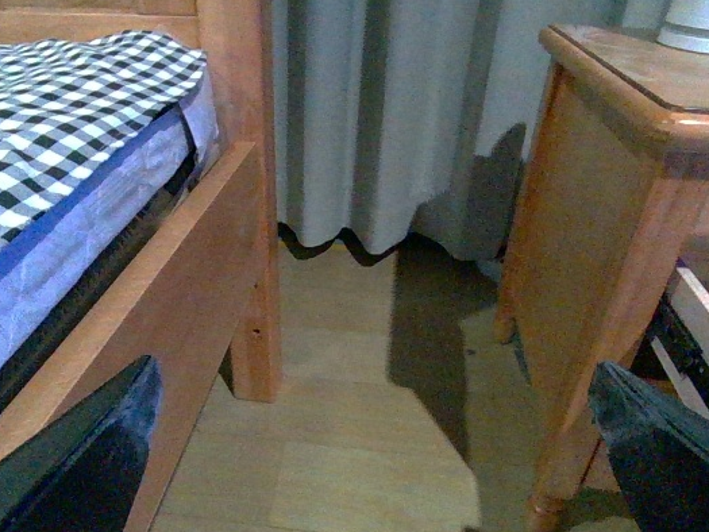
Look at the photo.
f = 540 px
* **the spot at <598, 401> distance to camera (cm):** 10.2
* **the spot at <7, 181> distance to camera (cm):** 24.9
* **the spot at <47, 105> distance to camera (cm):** 32.3
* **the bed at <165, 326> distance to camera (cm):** 34.3
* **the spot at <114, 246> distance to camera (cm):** 33.6
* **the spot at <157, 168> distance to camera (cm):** 38.3
